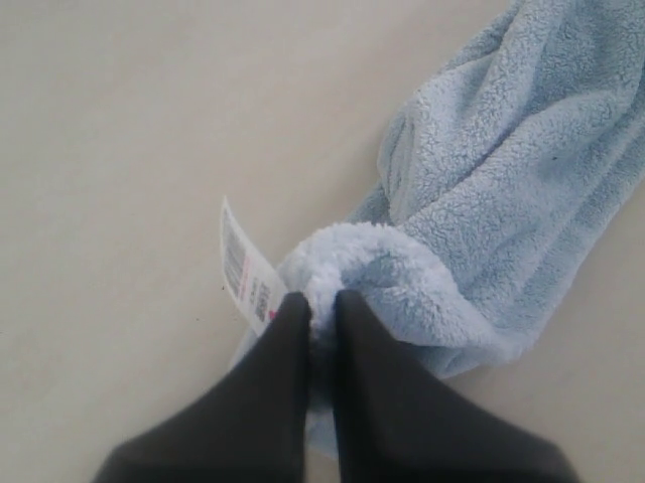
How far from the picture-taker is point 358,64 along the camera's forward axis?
13.24 inches

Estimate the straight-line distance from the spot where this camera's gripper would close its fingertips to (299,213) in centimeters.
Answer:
19.9

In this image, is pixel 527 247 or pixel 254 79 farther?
pixel 254 79

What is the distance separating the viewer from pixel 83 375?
0.31 m

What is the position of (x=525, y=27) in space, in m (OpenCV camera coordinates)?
(0.101, -0.094, 0.247)

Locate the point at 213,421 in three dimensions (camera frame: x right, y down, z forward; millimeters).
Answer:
(-14, 26, 63)

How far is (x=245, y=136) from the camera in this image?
33.4 centimetres

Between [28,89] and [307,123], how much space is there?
0.21 m

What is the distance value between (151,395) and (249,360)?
25.3 centimetres

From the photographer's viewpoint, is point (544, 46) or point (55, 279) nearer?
point (544, 46)

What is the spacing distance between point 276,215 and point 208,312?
0.241 ft

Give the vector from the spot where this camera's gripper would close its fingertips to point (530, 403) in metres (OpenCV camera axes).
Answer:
(0.115, 0.070, 0.158)

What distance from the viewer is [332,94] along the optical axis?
33.3 centimetres

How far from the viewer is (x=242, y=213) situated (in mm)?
319

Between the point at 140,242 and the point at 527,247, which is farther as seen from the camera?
the point at 140,242

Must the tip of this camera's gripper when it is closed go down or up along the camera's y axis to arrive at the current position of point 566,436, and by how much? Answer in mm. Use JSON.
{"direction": "down", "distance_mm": 86}

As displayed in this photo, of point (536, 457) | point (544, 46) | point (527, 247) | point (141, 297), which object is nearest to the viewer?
point (536, 457)

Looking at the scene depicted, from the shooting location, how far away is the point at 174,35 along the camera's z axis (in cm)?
36.1

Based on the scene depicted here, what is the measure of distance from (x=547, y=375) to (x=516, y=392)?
0.065ft

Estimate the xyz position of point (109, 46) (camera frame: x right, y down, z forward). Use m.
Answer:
(-0.154, -0.126, 0.366)

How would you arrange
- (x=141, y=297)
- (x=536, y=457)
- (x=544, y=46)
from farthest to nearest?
1. (x=141, y=297)
2. (x=544, y=46)
3. (x=536, y=457)

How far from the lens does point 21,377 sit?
12.45 inches

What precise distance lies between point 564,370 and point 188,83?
30.0cm

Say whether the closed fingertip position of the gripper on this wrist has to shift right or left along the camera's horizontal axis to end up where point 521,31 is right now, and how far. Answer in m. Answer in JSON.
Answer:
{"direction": "right", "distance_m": 0.097}

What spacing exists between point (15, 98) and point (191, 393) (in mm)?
251

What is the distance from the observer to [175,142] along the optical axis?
339mm

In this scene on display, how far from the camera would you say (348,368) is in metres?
0.09
